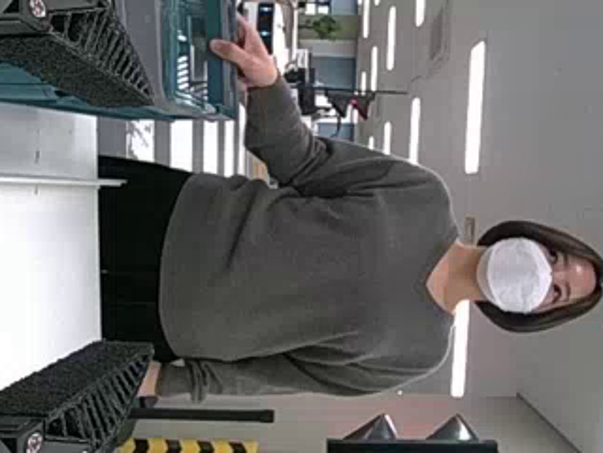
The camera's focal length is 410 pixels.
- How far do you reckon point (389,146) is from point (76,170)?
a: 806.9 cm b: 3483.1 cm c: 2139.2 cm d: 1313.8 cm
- a
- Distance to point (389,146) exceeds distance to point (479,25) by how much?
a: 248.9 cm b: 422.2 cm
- b
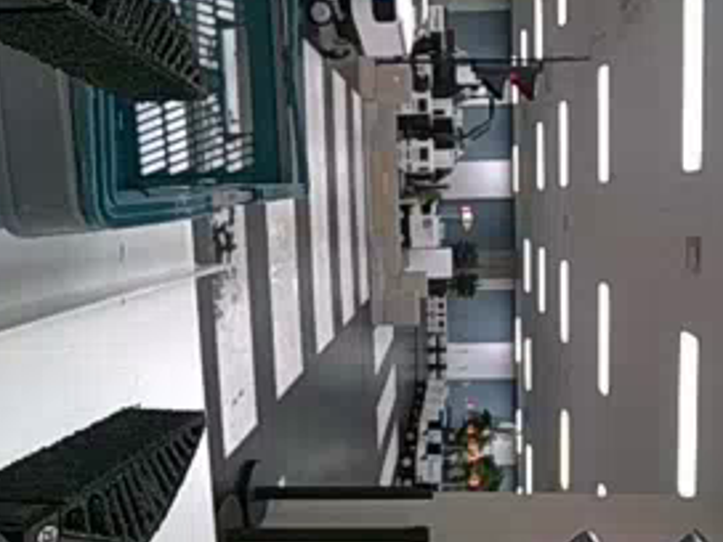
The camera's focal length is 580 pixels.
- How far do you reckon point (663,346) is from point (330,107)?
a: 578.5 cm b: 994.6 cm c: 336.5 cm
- c
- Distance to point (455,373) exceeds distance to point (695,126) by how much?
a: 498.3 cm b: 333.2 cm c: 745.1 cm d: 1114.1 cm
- c
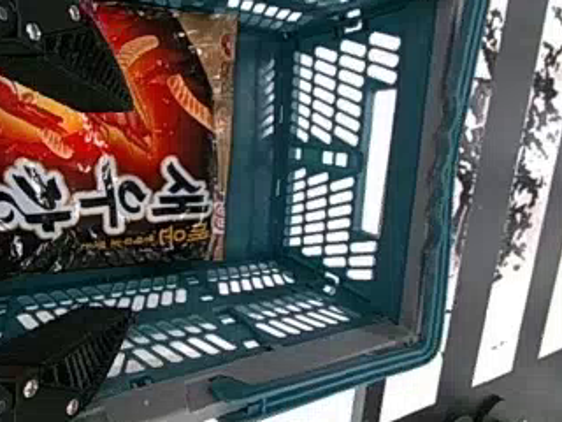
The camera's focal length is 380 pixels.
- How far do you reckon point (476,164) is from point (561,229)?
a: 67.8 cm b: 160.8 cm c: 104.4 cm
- c
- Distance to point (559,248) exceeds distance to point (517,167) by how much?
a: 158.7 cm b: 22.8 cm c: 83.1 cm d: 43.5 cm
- d
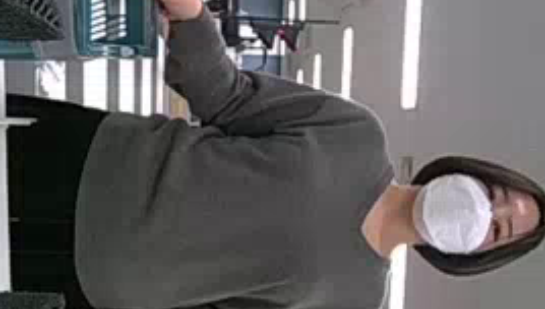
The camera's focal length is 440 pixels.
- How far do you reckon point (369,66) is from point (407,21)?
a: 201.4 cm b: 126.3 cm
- b
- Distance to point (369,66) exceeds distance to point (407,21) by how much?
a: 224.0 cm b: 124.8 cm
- b
